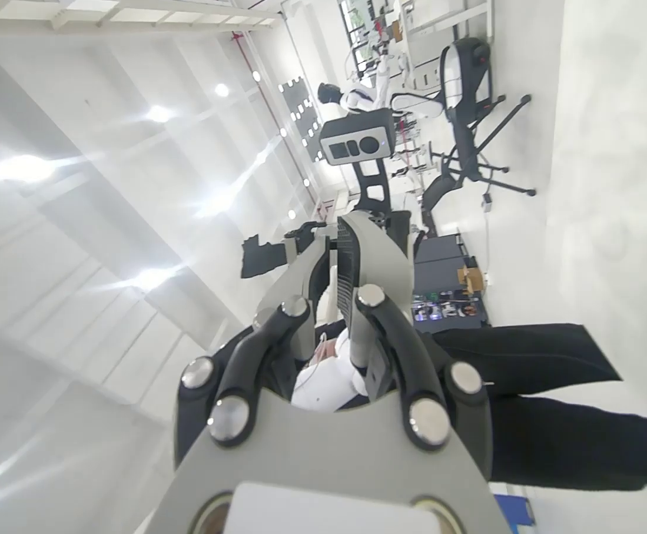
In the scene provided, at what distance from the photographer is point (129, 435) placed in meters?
3.64

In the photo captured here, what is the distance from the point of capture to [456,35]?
2.16m

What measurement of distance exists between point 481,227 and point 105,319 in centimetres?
495.9

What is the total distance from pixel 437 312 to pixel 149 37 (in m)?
6.77

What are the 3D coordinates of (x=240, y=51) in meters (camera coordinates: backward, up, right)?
(-5.601, 5.090, -1.958)

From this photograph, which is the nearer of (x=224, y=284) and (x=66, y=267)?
(x=66, y=267)

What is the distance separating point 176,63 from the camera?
170.13 inches

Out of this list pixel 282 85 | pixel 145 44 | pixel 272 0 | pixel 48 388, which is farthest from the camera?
pixel 282 85

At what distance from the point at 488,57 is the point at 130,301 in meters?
4.74

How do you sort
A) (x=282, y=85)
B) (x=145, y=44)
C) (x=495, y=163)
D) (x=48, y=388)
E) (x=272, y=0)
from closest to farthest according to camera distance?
(x=495, y=163) → (x=48, y=388) → (x=145, y=44) → (x=272, y=0) → (x=282, y=85)

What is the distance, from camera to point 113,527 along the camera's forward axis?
11.418 ft

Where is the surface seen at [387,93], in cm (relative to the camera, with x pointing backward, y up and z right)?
(-223.0, 163.1, 60.2)

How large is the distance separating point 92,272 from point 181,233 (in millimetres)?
1210

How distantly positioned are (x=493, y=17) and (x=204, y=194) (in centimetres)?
448.7

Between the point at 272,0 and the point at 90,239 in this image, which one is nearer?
the point at 90,239

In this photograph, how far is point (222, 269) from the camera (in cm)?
485.0

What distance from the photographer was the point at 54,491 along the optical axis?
3.08 metres

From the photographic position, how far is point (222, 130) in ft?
16.39

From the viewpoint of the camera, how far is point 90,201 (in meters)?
3.34

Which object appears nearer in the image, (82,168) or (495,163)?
(495,163)

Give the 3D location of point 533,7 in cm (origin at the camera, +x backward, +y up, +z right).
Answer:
(-122.0, 141.7, 114.9)

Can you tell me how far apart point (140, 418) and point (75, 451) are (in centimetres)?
62.6

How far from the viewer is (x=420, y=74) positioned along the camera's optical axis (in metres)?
2.39
